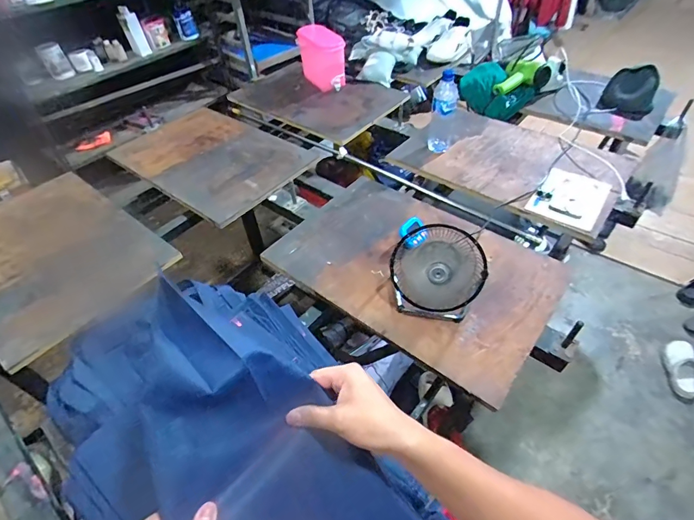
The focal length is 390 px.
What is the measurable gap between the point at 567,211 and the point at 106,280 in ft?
3.709

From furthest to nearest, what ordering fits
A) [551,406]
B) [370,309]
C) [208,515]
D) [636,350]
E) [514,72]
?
1. [636,350]
2. [551,406]
3. [514,72]
4. [370,309]
5. [208,515]

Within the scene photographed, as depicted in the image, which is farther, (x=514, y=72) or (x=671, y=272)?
(x=671, y=272)

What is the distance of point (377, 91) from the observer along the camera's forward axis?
153.0 centimetres

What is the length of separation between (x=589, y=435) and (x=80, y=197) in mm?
1960

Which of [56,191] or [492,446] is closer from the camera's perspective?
[56,191]

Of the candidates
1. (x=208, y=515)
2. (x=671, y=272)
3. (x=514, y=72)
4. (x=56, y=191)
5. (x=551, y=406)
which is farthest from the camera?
(x=671, y=272)

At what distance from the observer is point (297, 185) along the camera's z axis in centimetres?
129.3

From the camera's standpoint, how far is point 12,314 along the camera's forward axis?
0.876 metres

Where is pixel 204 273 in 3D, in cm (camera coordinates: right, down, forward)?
(-83.2, 8.1, 228.1)

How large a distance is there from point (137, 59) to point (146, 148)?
1.274m

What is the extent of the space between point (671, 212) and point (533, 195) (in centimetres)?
177.3

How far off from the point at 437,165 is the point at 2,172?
1972 mm

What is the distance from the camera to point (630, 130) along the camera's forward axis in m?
1.291

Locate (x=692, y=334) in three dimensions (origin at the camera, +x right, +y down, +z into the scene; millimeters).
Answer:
(1631, 350, 1847)

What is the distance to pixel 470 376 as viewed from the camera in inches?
27.92

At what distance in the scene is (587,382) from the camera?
1.622 metres

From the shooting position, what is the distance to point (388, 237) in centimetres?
96.9

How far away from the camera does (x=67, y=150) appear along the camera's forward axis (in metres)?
2.130

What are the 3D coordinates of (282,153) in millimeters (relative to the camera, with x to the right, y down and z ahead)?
(-207, -343, 1257)

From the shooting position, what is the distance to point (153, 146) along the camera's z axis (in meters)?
1.363

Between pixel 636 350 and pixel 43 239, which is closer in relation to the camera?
pixel 43 239

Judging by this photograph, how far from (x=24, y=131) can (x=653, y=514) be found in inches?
127.39
